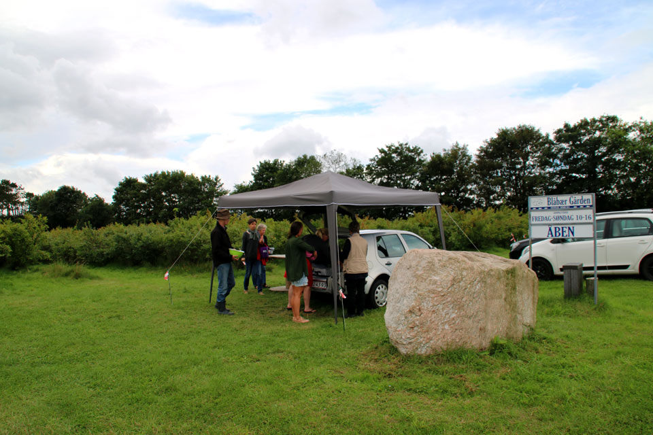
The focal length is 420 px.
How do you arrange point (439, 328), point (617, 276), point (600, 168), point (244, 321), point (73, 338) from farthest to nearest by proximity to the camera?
point (600, 168), point (617, 276), point (244, 321), point (73, 338), point (439, 328)

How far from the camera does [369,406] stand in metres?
3.79

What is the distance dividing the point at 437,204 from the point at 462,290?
452 centimetres

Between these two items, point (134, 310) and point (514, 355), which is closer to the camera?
point (514, 355)

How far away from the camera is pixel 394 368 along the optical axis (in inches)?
183

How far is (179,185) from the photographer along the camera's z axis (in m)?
56.5

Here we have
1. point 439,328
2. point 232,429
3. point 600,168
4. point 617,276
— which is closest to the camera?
point 232,429

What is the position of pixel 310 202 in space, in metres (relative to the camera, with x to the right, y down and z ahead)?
(-0.28, -0.25, 7.23)

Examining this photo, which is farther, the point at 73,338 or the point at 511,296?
the point at 73,338

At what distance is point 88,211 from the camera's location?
62.5 metres

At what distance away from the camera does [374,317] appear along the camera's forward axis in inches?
289

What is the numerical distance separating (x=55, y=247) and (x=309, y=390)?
14766mm

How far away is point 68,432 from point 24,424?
45cm

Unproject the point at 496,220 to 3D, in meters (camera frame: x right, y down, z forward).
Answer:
(8.42, 0.15, 20.64)

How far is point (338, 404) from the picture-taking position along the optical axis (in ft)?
12.6

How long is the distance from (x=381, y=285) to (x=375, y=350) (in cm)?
300

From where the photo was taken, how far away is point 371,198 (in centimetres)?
771

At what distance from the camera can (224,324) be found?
7086mm

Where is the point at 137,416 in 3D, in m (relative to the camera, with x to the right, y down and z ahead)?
(-1.66, 1.75, 3.67)

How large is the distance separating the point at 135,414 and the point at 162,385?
0.62m

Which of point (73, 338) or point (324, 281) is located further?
point (324, 281)

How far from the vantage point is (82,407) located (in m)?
3.86

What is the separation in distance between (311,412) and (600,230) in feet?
29.8
